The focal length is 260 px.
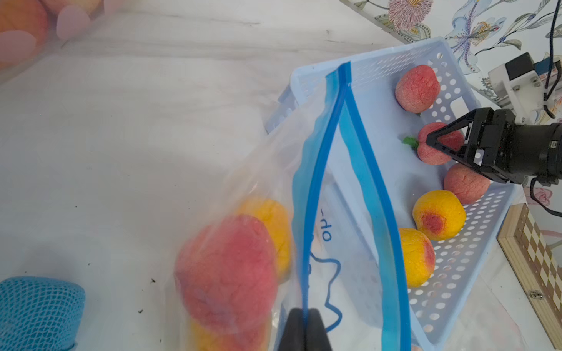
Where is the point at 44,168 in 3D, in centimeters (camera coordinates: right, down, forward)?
(-15.9, -0.4, 19.1)

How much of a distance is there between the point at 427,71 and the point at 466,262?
25.2 centimetres

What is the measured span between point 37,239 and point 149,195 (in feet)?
0.220

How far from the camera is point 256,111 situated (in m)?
0.282

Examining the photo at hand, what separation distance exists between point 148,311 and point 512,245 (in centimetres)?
58.1

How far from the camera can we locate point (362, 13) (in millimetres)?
476

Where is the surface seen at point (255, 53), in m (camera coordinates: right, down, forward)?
(-0.028, -0.131, 0.304)

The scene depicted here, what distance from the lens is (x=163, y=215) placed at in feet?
0.706

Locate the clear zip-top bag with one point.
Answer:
[322, 178]

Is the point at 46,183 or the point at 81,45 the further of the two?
the point at 81,45

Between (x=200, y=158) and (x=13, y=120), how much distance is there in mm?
120

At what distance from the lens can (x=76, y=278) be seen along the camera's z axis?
182mm

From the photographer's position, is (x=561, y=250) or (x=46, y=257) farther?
(x=561, y=250)

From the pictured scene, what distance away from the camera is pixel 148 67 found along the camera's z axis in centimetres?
24.3

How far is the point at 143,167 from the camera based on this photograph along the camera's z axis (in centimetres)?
21.8

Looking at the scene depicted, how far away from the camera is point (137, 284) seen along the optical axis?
19.6 cm

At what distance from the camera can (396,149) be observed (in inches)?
14.72
